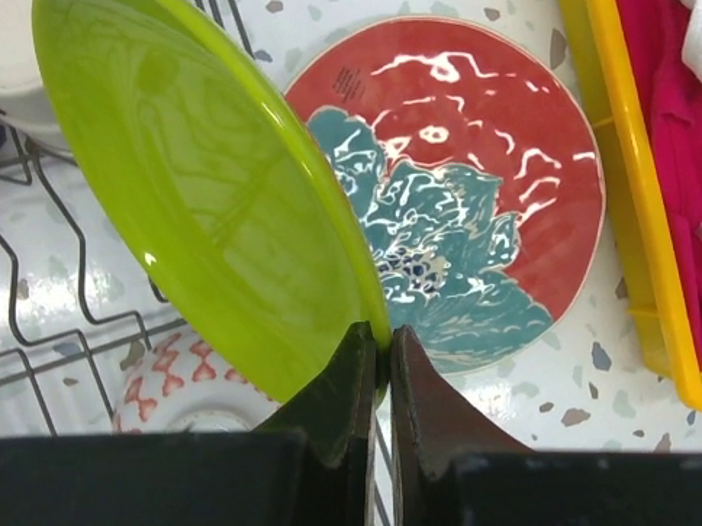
[request] The lime-green plate at pixel (203, 176) is how far from the camera (mm)? Number only.
[reply] 190
[request] How far away does point (2, 71) sit from the point where this was shot (mm)? Number only.
[reply] 232
[request] If I'm looking through this camera, how far away is point (129, 135) (mm)? Number only.
[reply] 194
[request] Estimate how far the lime-green plate at pixel (203, 176) lies from the teal-and-red plate at pixel (472, 219) in the physical scene. In mm, please. Number only.
[reply] 208
[request] Estimate depth: point (305, 15). In mm, please. Number only.
[reply] 357
[request] Measure how far point (305, 15) and point (74, 300) are from each other. In mm, please. Number only.
[reply] 220
